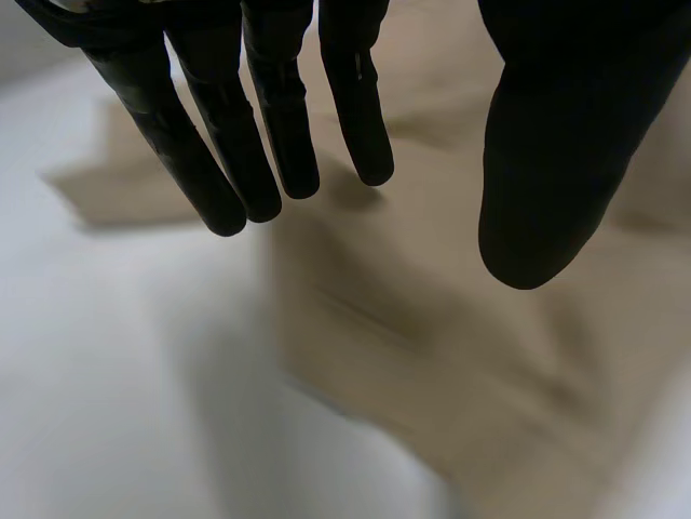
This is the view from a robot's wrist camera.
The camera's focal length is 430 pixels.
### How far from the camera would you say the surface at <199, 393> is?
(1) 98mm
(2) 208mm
2

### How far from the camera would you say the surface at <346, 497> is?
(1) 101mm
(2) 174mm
2

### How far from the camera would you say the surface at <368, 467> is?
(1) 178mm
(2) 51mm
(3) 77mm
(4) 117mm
1

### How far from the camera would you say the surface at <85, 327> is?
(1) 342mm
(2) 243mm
2

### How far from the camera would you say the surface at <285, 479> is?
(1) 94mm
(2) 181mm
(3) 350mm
2

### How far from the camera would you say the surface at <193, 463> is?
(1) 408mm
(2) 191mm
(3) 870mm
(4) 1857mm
2

